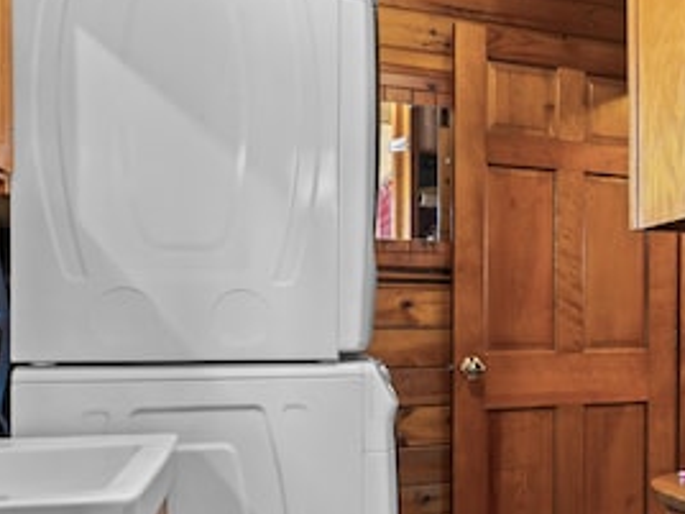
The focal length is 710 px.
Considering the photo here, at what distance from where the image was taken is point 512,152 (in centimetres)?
240

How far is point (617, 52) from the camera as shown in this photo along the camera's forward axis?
2.53 metres

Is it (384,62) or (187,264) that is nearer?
(187,264)

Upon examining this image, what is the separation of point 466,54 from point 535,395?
1.18 m

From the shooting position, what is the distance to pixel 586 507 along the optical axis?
234 centimetres

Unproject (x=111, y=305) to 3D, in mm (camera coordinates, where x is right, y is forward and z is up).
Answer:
(-453, 1619, -110)

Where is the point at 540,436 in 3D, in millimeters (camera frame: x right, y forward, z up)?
(695, 2348, -627)

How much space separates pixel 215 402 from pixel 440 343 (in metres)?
1.01

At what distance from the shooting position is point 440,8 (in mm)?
2511

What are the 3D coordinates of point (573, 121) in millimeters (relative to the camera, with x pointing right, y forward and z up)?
(841, 2482, 490)

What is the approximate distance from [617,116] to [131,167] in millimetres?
1703

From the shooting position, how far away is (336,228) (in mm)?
1651

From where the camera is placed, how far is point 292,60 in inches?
65.9

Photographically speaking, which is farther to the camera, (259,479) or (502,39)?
(502,39)

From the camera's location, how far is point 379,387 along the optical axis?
1.63 m

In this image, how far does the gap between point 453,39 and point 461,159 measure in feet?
1.37

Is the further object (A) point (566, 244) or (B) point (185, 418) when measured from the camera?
(A) point (566, 244)

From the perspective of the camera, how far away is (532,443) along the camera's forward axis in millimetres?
2343

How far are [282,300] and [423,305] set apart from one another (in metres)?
0.88

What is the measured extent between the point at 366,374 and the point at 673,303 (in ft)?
4.72

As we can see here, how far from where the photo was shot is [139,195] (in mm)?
1640
